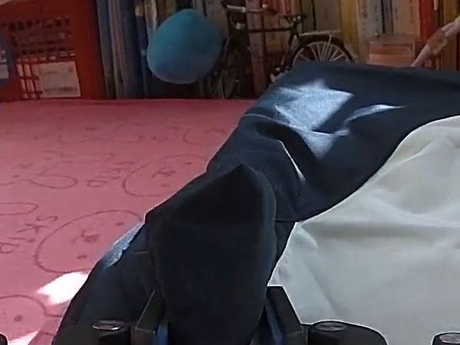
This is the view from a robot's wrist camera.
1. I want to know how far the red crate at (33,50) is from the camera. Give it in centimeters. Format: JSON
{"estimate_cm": 66.0}
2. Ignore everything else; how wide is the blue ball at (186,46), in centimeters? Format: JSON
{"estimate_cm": 6.7}
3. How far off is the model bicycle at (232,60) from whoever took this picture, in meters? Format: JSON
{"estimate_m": 0.595}
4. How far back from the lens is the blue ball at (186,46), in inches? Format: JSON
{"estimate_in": 22.0}
